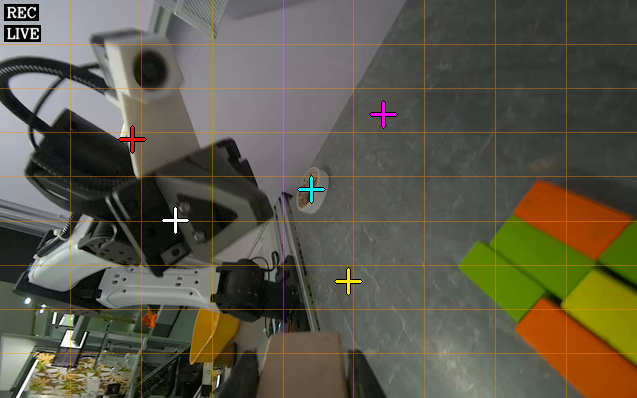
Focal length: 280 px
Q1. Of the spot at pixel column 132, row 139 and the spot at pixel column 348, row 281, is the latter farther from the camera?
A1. Yes.

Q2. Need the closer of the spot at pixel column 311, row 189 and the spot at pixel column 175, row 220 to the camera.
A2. The spot at pixel column 175, row 220 is closer.

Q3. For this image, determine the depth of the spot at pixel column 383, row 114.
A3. That's 48.2 centimetres.

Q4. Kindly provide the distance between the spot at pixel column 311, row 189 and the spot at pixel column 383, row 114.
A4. approx 19.9 centimetres

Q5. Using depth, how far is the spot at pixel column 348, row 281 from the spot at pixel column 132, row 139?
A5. I get 33.9 centimetres.

